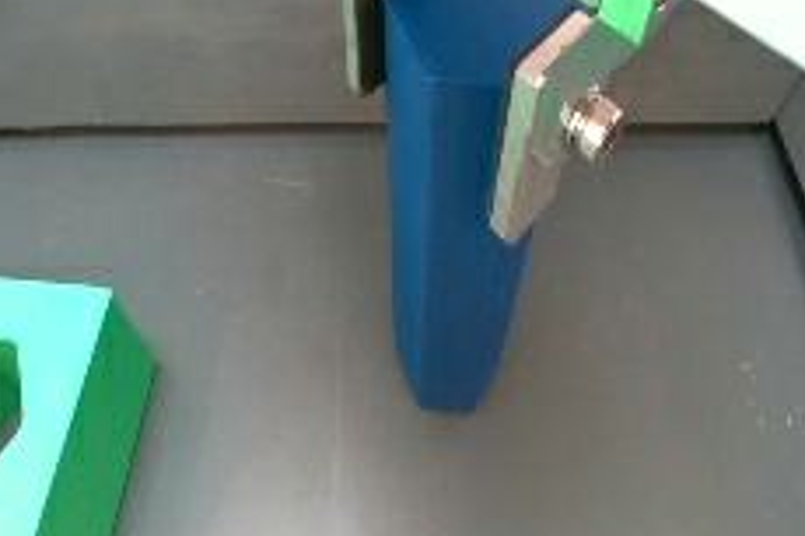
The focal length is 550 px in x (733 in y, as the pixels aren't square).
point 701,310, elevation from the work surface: 0 mm
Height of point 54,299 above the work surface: 50 mm
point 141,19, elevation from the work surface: 41 mm
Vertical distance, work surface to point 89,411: 41 mm
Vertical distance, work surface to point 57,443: 50 mm
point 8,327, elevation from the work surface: 50 mm
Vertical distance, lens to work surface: 239 mm
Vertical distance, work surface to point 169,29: 37 mm
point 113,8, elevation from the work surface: 44 mm
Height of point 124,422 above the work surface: 15 mm
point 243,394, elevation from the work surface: 0 mm
